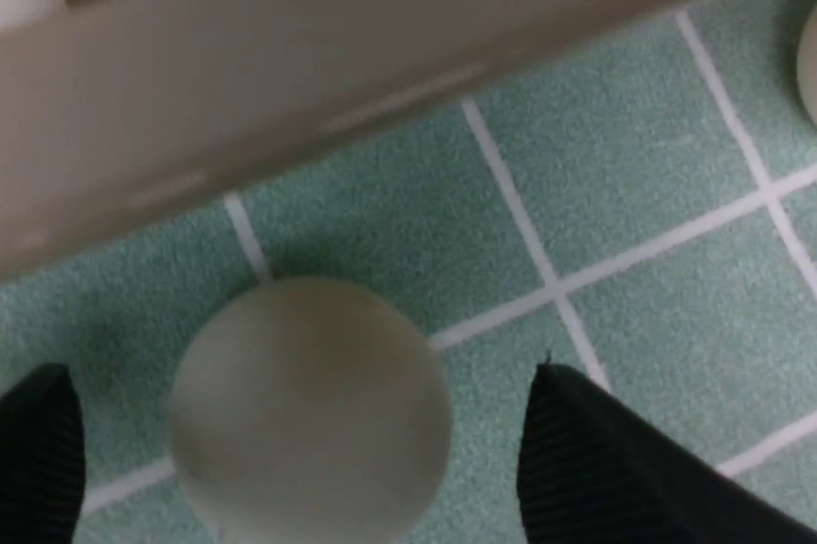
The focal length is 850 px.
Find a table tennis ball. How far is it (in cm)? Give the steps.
Location: (309, 403)
Edge pixels: (169, 411), (450, 411)
Apparent size = 450 − 169 = 281 px
Real size ≈ 4.1 cm
Depth = focal length × real size ÷ apparent size = 850 × 4.1 ÷ 281 = 12.4 cm
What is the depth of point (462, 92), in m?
0.066
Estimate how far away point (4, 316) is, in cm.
14.2
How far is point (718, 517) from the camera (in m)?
0.079
